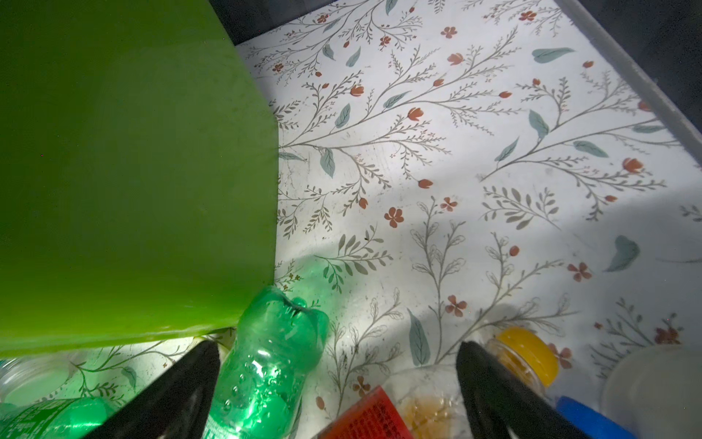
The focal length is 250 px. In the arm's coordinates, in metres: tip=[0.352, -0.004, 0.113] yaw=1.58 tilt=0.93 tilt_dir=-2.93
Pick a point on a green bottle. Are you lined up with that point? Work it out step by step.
Green bottle: at (281, 331)
Going straight down, the gripper lands at: (371, 346)
Gap right in the image: about -0.048 m
Gap up in the image: about 0.009 m
Image right, in the arm's axes = (cos(yaw), sin(yaw)) = (cos(1.58), sin(1.58)) = (-0.009, 1.000)
Image up, in the arm's axes = (-sin(yaw), cos(yaw)) = (-1.000, -0.009)
Move = gap right * image right + gap up * image up = -0.048 * (-0.009, 1.000) + 0.009 * (-1.000, -0.009) = (-0.009, -0.048) m
New position = tip + move = (0.352, -0.004) + (-0.009, -0.048) = (0.343, -0.052) m
Length of the move = sqrt((-0.009)^2 + (-0.048)^2) = 0.049 m
Lined up (within 0.02 m)? 0.049 >= 0.02, so no
